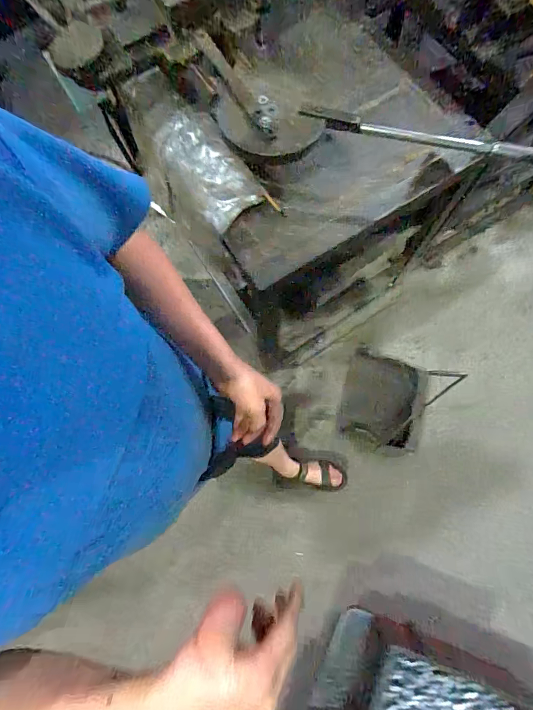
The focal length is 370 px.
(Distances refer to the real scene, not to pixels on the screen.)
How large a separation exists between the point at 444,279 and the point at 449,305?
0.433ft

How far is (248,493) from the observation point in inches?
53.37

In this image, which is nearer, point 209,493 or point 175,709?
point 175,709

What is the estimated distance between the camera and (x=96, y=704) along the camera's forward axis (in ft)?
0.924

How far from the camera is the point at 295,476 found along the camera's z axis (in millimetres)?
1191

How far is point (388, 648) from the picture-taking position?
0.923 metres

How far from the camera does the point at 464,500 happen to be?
1236 mm

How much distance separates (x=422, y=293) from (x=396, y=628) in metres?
1.155

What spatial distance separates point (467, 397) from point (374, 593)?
0.734m

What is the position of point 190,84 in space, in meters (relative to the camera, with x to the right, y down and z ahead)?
(-0.145, -0.519, 0.705)

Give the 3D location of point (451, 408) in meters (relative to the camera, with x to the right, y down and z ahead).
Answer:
(0.662, 0.192, 1.318)

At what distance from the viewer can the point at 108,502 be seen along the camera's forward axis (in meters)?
0.395

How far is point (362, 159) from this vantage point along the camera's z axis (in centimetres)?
70.6

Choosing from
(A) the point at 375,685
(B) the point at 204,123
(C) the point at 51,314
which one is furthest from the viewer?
(A) the point at 375,685

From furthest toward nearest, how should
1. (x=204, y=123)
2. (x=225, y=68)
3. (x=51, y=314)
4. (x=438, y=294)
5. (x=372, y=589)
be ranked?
(x=438, y=294), (x=372, y=589), (x=204, y=123), (x=225, y=68), (x=51, y=314)

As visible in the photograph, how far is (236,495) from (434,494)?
69.7 centimetres

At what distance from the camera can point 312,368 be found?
1.419 metres

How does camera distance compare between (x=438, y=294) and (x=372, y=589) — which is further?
(x=438, y=294)

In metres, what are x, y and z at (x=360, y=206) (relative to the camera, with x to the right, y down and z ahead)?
(0.192, -0.302, 0.750)

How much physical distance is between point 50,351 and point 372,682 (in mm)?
1092

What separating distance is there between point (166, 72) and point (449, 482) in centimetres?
139.5

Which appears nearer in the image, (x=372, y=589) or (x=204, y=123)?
(x=204, y=123)

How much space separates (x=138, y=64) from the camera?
0.720 metres
